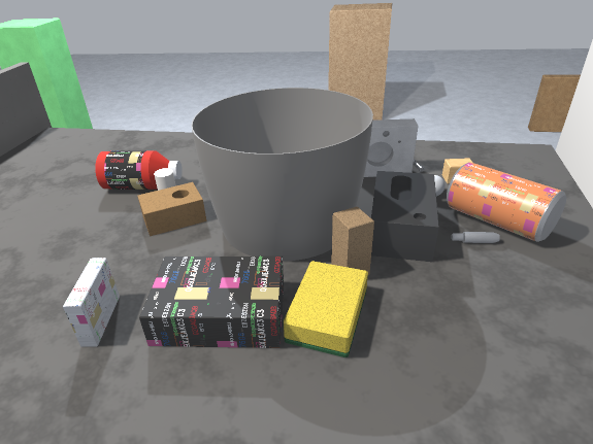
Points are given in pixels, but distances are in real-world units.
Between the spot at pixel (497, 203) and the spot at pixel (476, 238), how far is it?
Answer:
roughly 4.9cm
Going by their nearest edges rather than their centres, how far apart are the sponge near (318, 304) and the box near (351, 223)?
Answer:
roughly 0.7cm
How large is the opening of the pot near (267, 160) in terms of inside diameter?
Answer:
roughly 21.4cm
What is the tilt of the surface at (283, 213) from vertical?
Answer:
roughly 7 degrees
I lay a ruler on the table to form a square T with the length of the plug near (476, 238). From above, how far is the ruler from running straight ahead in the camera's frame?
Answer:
roughly 4 degrees
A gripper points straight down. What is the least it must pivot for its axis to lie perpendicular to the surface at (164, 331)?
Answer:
roughly 90 degrees
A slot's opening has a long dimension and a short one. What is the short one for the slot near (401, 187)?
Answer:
roughly 2.7cm
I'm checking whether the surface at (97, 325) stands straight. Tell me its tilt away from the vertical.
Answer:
roughly 0 degrees
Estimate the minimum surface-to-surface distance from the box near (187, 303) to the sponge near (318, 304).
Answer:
roughly 0.4cm
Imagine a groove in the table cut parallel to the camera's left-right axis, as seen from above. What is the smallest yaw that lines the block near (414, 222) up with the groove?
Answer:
roughly 78 degrees
